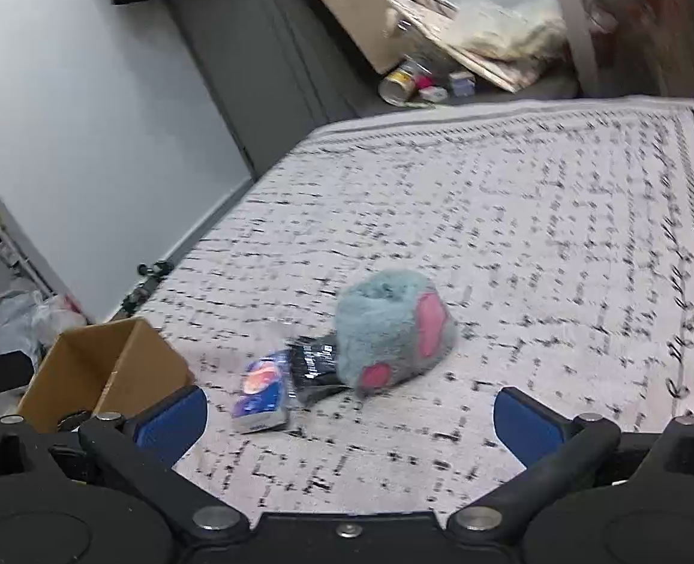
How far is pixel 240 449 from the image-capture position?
35.6 centimetres

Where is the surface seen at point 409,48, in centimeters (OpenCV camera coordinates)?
(14.0, -52.4, 90.7)

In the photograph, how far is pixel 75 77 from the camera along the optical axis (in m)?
1.19

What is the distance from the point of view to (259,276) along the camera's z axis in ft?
1.76

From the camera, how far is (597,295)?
0.31m

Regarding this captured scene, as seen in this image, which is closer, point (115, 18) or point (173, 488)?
point (173, 488)

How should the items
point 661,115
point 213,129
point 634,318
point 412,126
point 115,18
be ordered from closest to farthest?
point 634,318 < point 661,115 < point 412,126 < point 115,18 < point 213,129

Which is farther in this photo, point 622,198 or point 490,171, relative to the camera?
point 490,171

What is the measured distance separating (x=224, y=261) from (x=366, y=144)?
0.969 feet

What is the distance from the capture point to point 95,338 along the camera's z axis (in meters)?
0.42

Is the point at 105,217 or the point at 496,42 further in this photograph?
the point at 105,217

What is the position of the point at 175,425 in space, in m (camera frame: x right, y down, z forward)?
(-0.045, 0.038, 0.109)

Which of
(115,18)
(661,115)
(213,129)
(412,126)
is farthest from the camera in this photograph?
(213,129)

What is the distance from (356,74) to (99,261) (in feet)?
3.50

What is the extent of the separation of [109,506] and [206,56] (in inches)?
70.92

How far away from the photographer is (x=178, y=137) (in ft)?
5.17

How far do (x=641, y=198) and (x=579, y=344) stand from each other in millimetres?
209

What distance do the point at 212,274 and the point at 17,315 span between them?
1.26m

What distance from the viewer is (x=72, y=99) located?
1200 millimetres

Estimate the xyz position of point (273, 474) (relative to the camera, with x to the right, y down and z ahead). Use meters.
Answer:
(-0.058, 0.152, 0.328)

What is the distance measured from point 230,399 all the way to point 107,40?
4.806 feet

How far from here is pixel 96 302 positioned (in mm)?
1383

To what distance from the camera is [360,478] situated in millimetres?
285
